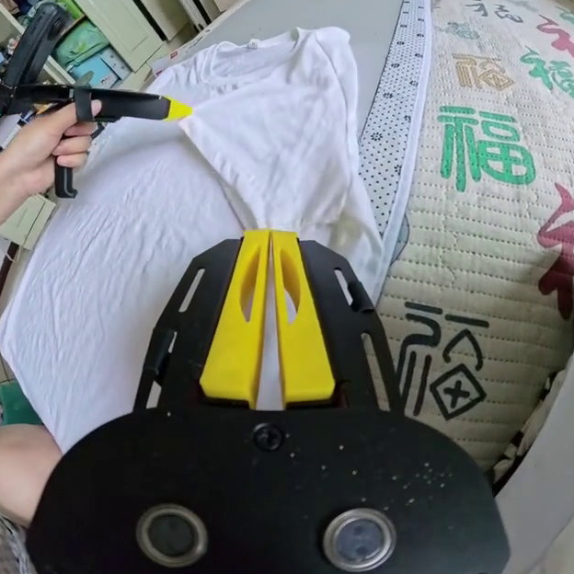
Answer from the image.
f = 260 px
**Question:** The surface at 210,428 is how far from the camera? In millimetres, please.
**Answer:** 51 mm

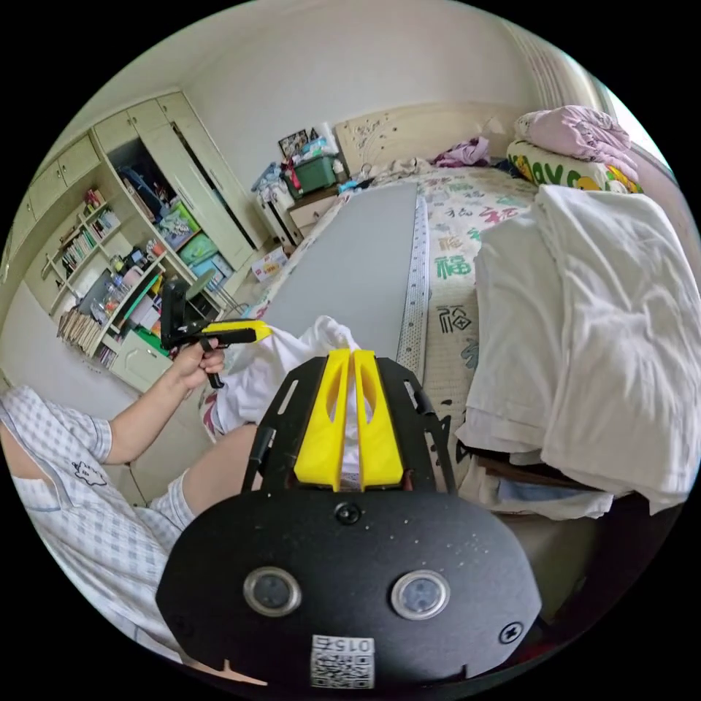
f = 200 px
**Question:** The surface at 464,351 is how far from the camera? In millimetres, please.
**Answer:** 409 mm

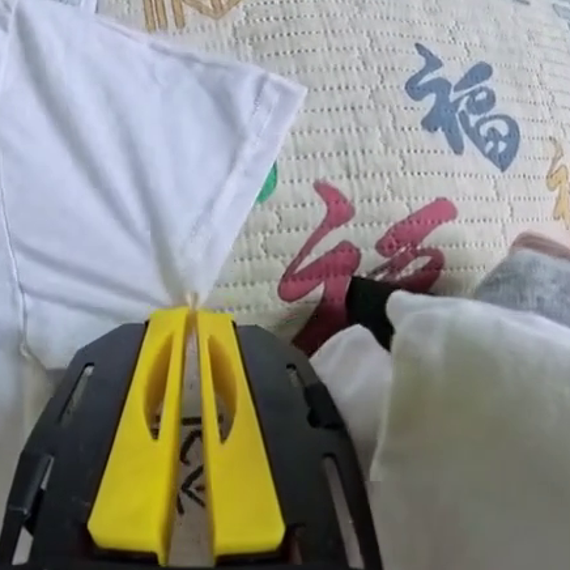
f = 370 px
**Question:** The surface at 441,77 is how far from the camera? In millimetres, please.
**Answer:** 248 mm

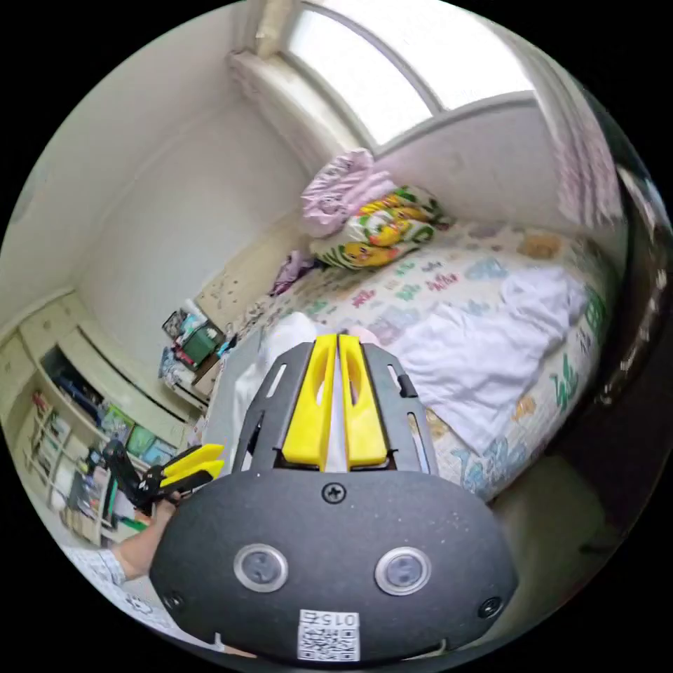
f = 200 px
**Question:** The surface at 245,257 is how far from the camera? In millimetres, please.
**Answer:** 2354 mm

